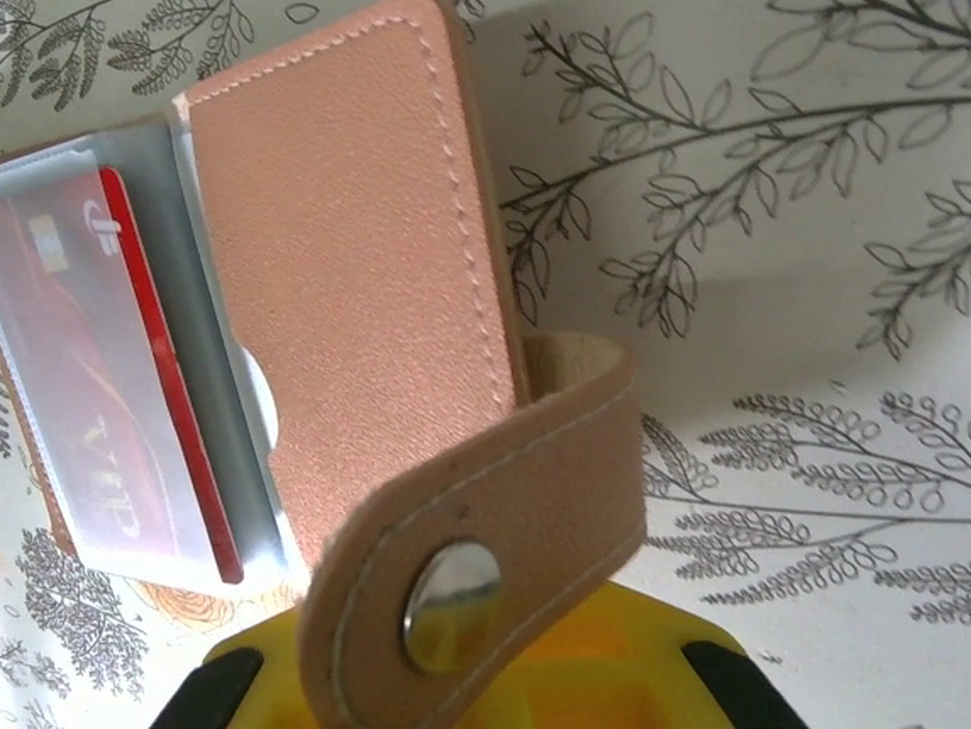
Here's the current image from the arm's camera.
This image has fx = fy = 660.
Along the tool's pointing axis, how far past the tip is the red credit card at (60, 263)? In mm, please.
About 54 millimetres.
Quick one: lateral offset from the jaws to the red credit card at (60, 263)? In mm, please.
80 millimetres left.
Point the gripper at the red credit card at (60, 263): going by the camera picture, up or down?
Up.
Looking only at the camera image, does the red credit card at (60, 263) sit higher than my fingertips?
Yes.
